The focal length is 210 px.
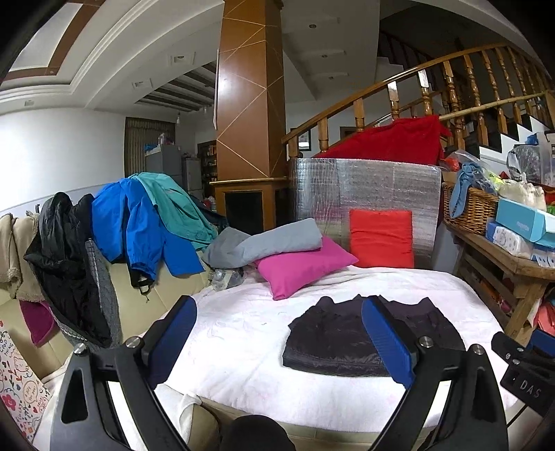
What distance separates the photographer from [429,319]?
50.1 cm

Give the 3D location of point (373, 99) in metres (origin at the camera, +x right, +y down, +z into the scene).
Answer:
(2.024, -2.902, 3.447)

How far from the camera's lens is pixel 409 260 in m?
1.031

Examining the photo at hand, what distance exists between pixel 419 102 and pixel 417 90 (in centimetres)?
212.2

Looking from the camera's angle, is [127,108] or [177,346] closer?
[177,346]

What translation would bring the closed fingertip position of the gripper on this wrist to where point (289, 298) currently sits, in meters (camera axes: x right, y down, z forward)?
(0.048, 0.197, 0.666)

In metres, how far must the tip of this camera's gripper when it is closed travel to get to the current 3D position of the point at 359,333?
0.471

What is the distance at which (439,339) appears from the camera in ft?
1.368

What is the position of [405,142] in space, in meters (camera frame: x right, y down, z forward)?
(0.794, -0.590, 1.047)

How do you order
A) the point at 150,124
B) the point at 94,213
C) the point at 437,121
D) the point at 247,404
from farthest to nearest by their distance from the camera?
the point at 150,124 > the point at 437,121 > the point at 94,213 > the point at 247,404

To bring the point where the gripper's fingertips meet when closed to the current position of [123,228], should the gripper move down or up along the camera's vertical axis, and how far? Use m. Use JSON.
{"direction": "up", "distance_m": 0.070}

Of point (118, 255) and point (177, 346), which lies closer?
point (177, 346)

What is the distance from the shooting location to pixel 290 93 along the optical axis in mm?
3737

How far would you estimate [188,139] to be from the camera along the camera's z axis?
15.629 ft

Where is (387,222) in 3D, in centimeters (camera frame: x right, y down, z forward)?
(66.6, -8.9, 115.5)

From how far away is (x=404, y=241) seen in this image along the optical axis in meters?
1.073

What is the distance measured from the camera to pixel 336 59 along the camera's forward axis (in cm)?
258.5

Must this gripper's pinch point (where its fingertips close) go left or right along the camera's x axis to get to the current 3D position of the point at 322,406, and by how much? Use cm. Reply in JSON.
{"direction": "right", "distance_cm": 10.1}

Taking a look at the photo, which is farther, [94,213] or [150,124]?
[150,124]

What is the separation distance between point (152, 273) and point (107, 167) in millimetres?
3969

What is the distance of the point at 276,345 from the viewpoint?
1.818 ft

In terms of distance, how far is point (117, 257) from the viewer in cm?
60.2

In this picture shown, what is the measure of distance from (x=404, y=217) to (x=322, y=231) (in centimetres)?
55.5

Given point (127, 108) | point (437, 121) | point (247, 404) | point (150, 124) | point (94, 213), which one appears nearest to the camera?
point (247, 404)

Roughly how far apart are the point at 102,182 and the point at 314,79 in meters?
4.647

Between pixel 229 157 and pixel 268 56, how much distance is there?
769 millimetres

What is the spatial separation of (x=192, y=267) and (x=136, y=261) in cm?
29.7
